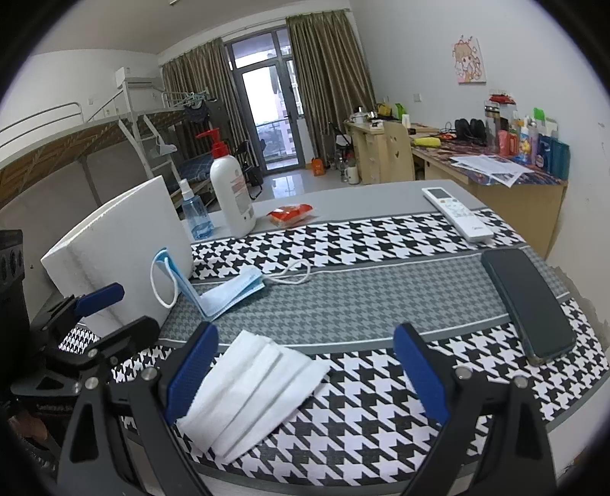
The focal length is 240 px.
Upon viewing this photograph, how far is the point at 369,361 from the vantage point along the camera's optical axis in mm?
180

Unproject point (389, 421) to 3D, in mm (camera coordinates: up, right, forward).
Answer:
(-117, 61, 133)

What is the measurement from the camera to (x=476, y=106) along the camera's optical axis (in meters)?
0.856

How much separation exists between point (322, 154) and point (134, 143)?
2.817 metres

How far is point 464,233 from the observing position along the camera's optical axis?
0.888 ft

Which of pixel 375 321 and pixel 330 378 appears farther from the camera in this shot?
pixel 375 321

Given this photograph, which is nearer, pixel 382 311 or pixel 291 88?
pixel 382 311

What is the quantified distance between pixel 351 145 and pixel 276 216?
111.72 inches

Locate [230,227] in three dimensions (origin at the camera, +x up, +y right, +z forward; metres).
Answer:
(0.058, -0.135, 0.406)

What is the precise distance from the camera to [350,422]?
0.140 m

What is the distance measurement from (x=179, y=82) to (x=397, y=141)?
4029 mm

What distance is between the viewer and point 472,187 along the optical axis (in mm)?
484

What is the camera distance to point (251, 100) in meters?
3.180

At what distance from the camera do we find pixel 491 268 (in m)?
0.209

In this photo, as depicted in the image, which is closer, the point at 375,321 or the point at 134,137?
the point at 375,321

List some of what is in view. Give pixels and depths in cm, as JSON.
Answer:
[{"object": "blue face mask", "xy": [219, 290], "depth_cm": 27.9}, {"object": "folded white cloth", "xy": [252, 393], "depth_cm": 16.9}, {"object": "white foam box", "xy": [114, 252], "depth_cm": 19.5}]

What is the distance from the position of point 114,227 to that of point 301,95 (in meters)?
3.759

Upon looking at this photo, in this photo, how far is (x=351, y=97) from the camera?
9.716 ft
